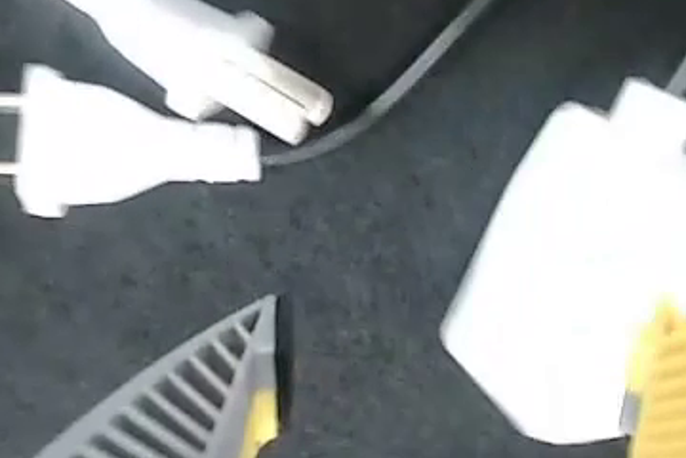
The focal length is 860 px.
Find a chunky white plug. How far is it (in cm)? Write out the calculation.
Pixel: (90, 144)
Opposite edges: (79, 205), (113, 91)
Span in pixels = sqrt((113 - 79)**2 + (205 - 91)**2) = 119 px
Real span ~ 2.1 cm
Depth = focal length * real span / span in pixels = 860 * 2.1 / 119 = 15.2 cm
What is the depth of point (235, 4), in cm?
14.9
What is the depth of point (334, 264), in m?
0.165
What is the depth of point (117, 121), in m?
0.149
